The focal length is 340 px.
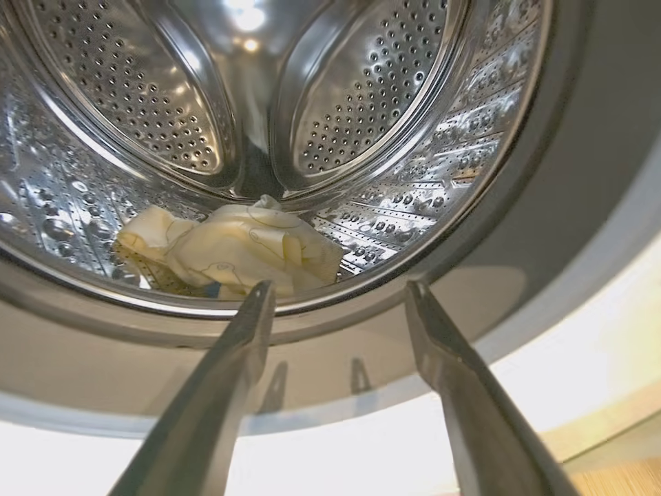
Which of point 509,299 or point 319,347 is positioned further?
point 319,347

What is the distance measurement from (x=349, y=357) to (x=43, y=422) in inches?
6.52

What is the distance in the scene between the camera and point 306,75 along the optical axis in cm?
38.5

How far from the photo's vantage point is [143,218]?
387 mm

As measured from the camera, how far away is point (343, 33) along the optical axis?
1.157 ft

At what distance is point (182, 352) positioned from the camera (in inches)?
8.72

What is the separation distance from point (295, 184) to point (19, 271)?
340 millimetres

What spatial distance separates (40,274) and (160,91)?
28.6 centimetres

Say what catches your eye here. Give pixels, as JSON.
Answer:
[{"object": "drum", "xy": [108, 103]}]

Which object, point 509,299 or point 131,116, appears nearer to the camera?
point 509,299

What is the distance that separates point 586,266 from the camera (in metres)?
0.119

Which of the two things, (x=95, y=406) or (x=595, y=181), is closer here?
(x=595, y=181)

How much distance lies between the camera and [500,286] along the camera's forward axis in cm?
15.6

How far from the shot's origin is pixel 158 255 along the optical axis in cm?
35.7

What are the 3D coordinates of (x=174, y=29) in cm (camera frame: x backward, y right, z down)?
(-35.0, -16.6, -23.3)

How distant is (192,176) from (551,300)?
45.5 centimetres

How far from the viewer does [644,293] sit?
0.135 metres

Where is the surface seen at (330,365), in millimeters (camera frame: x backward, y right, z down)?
(-207, 0, 72)
